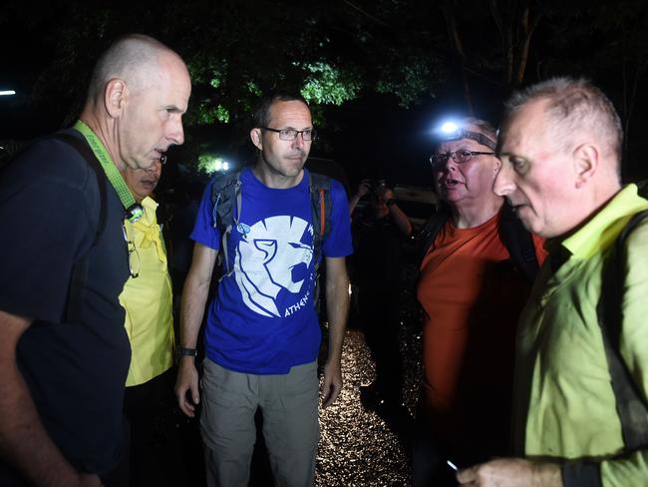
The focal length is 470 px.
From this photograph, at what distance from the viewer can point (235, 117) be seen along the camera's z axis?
12.2 m

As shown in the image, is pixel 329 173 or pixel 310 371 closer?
pixel 310 371

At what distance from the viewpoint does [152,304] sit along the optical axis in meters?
2.78

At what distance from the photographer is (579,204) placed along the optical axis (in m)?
1.50

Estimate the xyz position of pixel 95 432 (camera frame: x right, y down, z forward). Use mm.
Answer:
(-810, 669, 1648)

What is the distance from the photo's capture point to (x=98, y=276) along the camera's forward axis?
1554 millimetres

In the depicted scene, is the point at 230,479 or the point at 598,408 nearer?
the point at 598,408

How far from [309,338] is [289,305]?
0.28 meters

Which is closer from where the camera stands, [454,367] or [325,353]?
[454,367]

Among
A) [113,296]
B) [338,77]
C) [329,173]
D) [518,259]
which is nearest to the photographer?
[113,296]

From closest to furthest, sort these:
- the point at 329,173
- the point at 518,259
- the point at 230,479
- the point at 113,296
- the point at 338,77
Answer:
the point at 113,296 < the point at 518,259 < the point at 230,479 < the point at 329,173 < the point at 338,77

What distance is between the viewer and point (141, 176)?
2.92 metres

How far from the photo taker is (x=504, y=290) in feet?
7.98

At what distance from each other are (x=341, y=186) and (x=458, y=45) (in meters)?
9.55

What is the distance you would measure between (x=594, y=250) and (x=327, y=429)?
343 cm

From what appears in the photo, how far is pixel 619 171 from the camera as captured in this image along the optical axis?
5.01 feet

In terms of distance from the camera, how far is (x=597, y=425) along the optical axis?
1.32 m

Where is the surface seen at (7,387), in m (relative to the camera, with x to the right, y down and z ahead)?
(-0.85, 0.39, 1.26)

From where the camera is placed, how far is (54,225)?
1.29m

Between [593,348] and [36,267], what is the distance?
1.55 m

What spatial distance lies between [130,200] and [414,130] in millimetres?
22811

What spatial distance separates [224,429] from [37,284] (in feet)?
6.18

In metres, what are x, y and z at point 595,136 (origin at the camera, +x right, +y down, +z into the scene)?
(0.86, -0.34, 1.48)
